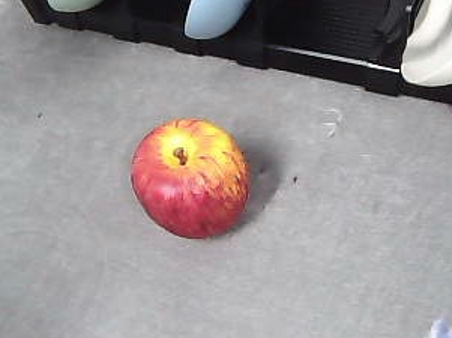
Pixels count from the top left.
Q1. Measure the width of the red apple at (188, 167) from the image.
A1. 0.073 meters.

